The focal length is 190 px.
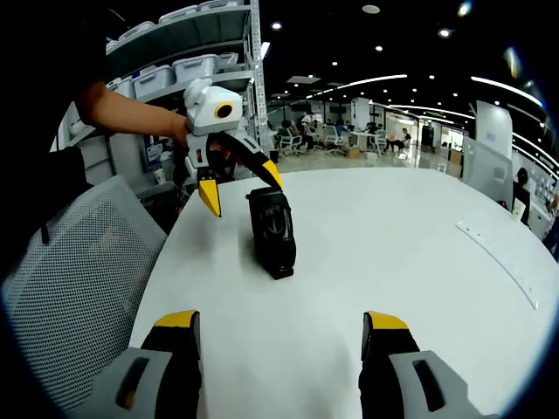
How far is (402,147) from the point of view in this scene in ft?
12.63

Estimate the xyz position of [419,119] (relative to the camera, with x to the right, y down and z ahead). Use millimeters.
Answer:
(3942, -2964, 3547)

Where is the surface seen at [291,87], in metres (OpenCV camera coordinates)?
(0.275, -3.804, 4.193)

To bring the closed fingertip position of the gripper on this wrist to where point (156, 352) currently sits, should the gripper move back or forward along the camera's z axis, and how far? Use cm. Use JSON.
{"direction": "back", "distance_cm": 7.4}

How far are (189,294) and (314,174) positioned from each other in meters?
0.49

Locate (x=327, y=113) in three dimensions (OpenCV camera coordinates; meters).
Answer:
(1.323, -3.164, 4.590)

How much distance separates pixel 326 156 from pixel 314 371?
171.80 inches

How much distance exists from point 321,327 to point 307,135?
478.7 cm

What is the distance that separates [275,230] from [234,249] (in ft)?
0.30

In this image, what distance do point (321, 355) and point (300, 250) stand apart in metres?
0.14

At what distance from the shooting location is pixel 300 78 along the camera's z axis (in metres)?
3.54

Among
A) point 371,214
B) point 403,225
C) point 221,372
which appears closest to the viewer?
point 221,372

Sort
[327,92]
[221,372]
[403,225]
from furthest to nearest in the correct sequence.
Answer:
[327,92] → [403,225] → [221,372]

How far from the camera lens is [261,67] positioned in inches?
27.08

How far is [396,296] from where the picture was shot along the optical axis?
6.49 inches

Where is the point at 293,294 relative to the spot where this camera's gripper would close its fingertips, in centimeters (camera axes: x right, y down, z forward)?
(0.8, 1.4, 6.0)

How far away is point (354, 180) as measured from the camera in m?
0.50

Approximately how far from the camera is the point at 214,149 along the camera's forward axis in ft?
0.88

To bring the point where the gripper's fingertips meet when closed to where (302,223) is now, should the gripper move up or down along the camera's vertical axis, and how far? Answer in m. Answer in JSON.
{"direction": "up", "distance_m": 0.061}

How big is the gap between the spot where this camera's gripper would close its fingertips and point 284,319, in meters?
0.05

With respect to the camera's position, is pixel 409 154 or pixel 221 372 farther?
pixel 409 154

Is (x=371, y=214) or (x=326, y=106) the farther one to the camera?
(x=326, y=106)

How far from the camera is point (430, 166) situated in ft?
9.78

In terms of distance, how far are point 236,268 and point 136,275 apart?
0.17m

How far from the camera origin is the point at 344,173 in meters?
0.56

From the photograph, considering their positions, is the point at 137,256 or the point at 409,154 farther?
the point at 409,154

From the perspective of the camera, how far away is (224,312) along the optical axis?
0.17 metres
